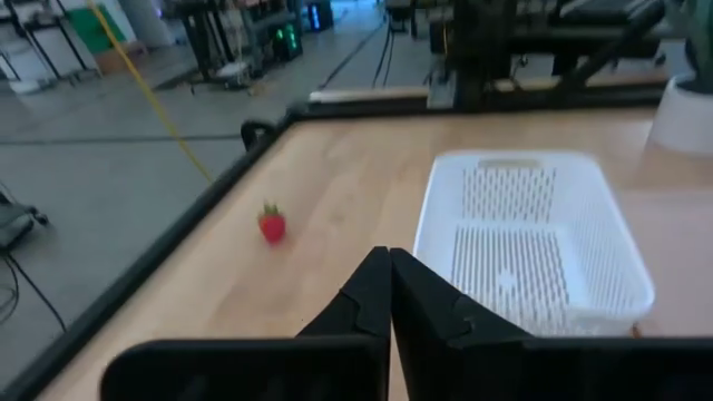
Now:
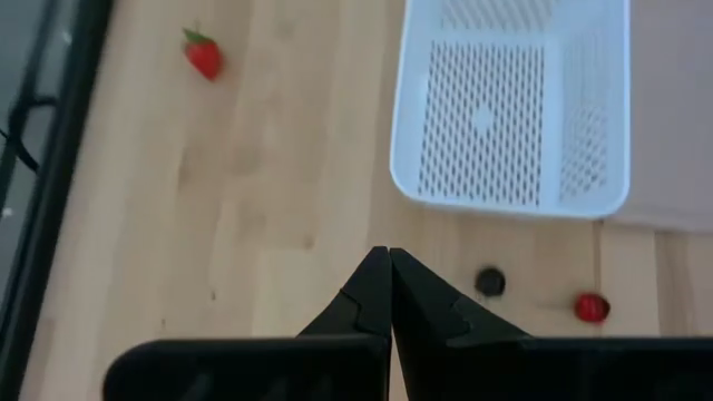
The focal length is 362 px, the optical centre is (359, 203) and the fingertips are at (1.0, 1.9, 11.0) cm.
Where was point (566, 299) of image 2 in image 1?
out of view
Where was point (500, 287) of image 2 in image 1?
out of view
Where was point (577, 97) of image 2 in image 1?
[595, 267]
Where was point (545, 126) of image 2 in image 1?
[569, 289]
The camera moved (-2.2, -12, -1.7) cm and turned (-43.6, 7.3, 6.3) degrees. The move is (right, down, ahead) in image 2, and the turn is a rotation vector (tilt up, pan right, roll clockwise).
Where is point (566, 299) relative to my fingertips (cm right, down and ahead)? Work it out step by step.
Same point in image 1: out of view, so can't triangulate
Depth by eye ≈ 28.3 cm
Right of the camera ≈ 16.4 cm
Down from the camera ≈ 7.5 cm
From the fingertips = (right, down, depth) - fingertips = (16.4, 7.5, 28.3) - (1.0, 1.9, 11.0) = (15.4, 5.6, 17.3) cm
If I closed now, would that point be between the fingertips? no
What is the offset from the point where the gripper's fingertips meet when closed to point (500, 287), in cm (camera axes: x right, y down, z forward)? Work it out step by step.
Same point in image 1: out of view, so can't triangulate
Depth by eye ≈ 28.1 cm
Right of the camera = (x - centre x) × depth / focal length = (500 - 359) × 28.1 / 362 = 10.9 cm
Down from the camera = (y - centre y) × depth / focal length = (287 - 203) × 28.1 / 362 = 6.5 cm
From the fingertips = (right, down, depth) - fingertips = (10.9, 6.5, 28.1) - (1.0, 1.9, 11.0) = (9.9, 4.6, 17.1) cm
If I closed now, would that point be between the fingertips? no
